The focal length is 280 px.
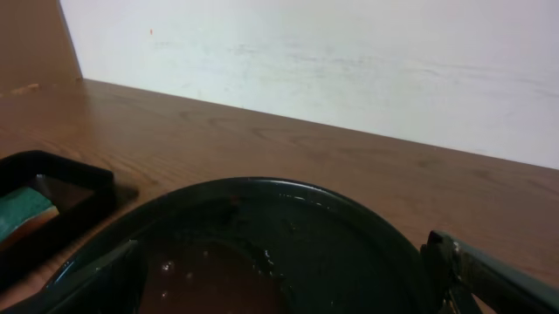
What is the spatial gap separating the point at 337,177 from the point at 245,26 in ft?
1.277

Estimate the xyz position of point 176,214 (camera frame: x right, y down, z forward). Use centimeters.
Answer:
(-12.7, 7.4, 35.8)

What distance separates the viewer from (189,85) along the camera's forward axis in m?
0.740

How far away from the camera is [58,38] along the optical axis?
83.5cm

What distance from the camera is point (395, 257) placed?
0.300m

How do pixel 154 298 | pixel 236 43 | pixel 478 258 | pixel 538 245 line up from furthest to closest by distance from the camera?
pixel 236 43 > pixel 538 245 > pixel 154 298 > pixel 478 258

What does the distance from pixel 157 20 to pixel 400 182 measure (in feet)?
2.201

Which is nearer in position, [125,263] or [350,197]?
[125,263]

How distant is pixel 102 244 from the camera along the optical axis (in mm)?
298

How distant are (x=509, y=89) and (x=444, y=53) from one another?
0.122 m

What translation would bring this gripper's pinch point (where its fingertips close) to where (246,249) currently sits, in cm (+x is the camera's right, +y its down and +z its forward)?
(-3.3, 6.9, 21.8)

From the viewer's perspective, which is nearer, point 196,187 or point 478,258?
point 478,258

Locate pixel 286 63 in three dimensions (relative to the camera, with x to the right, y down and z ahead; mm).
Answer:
(21, -199, 608)

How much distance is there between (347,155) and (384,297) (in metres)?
0.283

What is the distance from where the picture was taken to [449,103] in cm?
51.3

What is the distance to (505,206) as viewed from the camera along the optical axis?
400 mm

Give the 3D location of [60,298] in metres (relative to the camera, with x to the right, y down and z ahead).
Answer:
(-0.047, 0.031, 0.061)

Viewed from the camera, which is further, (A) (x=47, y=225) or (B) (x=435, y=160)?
(B) (x=435, y=160)

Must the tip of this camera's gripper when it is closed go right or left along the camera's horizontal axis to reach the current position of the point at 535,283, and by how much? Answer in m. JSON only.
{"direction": "right", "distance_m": 0.056}

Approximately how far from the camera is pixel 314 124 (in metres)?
0.633

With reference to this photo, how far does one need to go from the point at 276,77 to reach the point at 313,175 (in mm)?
279

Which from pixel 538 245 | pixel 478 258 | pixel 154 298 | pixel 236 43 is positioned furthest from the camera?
pixel 236 43

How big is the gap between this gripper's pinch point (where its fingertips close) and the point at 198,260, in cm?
23.3

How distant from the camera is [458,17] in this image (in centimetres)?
46.2

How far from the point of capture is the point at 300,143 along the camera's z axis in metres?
0.550

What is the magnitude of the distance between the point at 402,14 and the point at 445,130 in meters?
0.228

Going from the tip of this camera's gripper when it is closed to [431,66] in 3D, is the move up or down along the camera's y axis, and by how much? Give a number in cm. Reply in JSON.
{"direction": "up", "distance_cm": 19.4}
